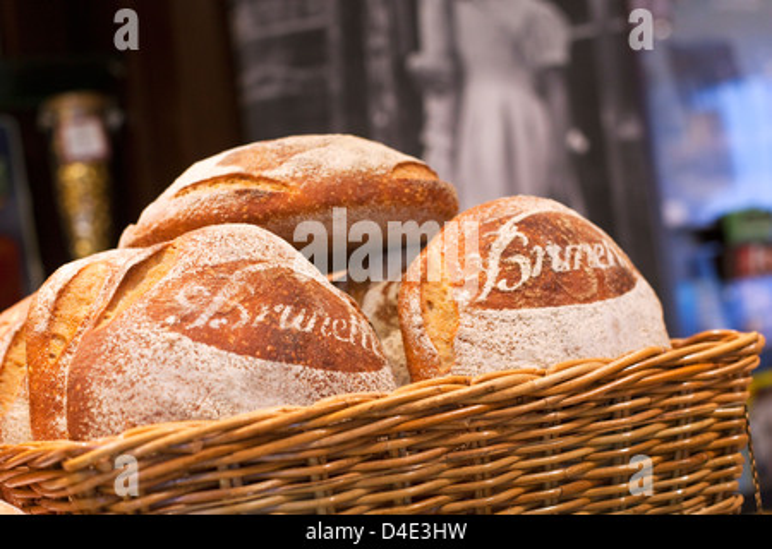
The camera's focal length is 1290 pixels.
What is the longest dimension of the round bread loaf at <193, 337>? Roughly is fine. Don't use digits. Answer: Twenty-three centimetres
